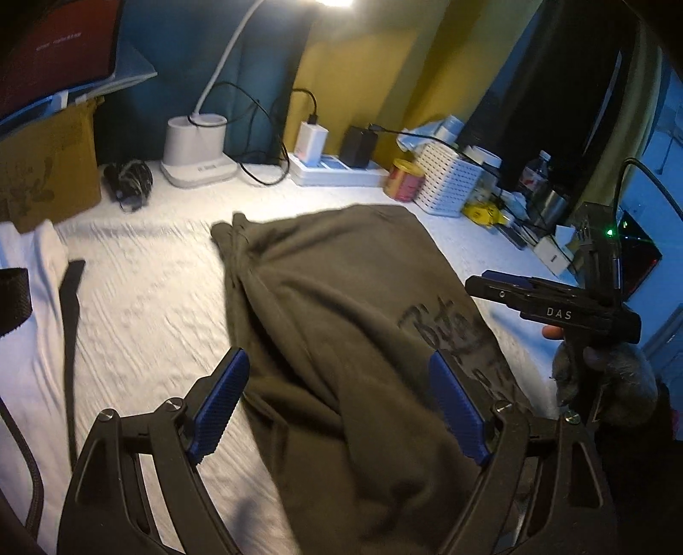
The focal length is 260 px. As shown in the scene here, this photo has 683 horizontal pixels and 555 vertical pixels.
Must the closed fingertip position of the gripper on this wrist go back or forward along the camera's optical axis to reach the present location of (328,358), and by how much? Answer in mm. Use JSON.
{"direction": "forward", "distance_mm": 28}

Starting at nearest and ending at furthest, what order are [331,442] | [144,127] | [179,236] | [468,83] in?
[331,442] < [179,236] < [144,127] < [468,83]

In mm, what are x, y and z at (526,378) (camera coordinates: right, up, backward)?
(215, -111, -231)

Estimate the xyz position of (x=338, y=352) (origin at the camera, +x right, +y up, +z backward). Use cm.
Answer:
(-0.1, -4.5, -16.4)

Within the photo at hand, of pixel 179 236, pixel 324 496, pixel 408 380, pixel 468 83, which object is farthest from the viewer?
pixel 468 83

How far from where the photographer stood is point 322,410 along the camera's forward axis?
13.8 cm

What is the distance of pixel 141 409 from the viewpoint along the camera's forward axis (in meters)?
0.112

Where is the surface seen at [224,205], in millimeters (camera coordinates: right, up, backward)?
(-132, 88, -273)

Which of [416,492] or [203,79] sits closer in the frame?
[416,492]

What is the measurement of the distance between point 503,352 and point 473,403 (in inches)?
9.04

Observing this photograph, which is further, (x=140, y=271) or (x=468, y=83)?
(x=468, y=83)

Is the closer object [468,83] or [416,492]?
[416,492]

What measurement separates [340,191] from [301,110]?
143mm

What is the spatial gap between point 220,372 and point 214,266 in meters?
0.142

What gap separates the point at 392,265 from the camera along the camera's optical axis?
10.27 inches

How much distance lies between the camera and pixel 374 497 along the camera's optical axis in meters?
0.110

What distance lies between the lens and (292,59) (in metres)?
0.264

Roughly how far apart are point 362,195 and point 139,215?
31.6 centimetres

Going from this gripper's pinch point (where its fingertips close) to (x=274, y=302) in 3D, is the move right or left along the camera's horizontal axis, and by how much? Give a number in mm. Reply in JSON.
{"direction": "left", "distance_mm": 44}

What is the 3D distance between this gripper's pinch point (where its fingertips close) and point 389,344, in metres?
0.057

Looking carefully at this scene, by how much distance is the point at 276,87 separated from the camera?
0.294 metres

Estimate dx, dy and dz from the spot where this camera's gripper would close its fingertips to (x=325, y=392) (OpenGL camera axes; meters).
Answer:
(-0.008, -0.030, -0.014)

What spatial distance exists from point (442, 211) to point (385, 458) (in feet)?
1.377

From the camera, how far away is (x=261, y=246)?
0.690 feet

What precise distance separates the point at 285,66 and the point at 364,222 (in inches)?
10.15

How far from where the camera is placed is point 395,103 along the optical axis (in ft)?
1.249

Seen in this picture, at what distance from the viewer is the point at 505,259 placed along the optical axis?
1.348 ft
